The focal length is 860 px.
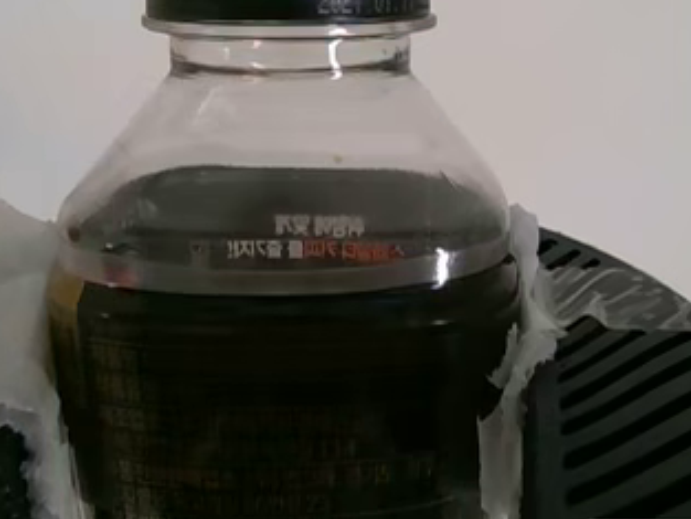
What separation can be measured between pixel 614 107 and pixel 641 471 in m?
0.66

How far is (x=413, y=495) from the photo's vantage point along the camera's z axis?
0.321 feet

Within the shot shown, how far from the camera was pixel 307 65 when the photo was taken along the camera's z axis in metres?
0.10

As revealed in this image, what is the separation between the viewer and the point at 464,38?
2.103 ft

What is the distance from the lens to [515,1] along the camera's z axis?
0.61 metres

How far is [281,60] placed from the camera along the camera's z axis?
10.0 centimetres

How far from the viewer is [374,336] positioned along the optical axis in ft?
0.30

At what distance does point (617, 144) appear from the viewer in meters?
0.74

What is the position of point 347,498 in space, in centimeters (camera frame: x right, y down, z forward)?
(0.0, 2.6, 9.6)

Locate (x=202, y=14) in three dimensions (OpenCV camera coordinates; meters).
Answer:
(-0.017, -0.028, 0.099)

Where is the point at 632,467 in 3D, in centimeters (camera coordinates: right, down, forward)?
(2.8, 2.0, 8.3)

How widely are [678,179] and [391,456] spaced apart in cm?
74.6

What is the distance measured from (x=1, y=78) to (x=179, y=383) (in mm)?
737

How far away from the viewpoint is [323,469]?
0.309 feet

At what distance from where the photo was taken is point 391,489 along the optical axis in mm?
97

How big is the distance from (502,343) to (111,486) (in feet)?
0.16

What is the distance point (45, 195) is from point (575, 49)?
554 mm
